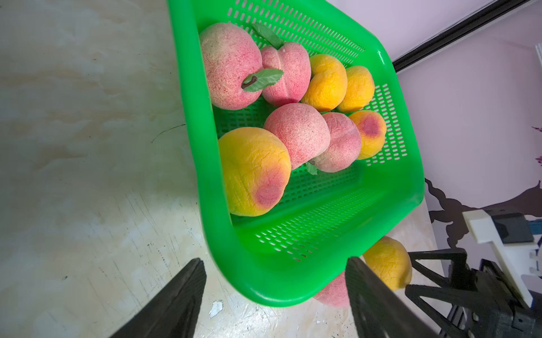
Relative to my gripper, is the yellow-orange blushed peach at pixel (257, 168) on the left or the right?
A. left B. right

A. left

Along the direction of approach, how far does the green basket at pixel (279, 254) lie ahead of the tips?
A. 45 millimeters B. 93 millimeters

A. 45 millimeters

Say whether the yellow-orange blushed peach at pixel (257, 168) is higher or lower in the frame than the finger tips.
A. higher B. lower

A. higher

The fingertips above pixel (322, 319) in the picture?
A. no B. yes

B. yes

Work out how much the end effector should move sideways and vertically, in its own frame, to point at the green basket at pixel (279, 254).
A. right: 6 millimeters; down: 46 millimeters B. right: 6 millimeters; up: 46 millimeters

A. right: 6 millimeters; down: 46 millimeters

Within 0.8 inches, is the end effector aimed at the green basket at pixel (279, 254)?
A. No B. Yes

A. No

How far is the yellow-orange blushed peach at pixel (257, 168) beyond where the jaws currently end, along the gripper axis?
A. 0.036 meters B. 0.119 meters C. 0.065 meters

C. 0.065 meters

